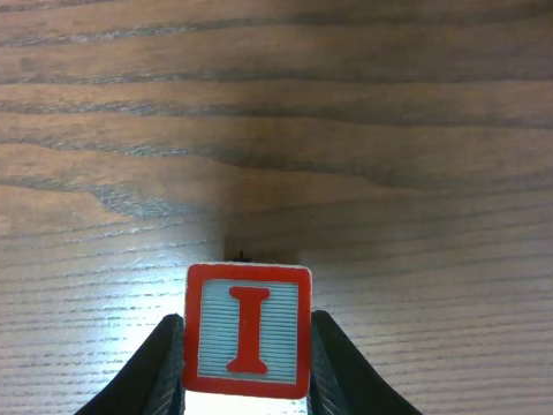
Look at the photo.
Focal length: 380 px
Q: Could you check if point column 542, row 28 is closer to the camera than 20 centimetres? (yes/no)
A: Yes
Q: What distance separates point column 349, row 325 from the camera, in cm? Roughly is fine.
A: ~13 centimetres
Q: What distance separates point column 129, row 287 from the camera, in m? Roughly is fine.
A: ~0.13 metres
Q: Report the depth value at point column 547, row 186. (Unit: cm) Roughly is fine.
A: ~13 centimetres
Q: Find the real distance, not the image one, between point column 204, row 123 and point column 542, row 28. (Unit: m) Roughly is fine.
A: ~0.11 metres
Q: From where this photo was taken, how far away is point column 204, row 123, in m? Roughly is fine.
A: ~0.12 metres
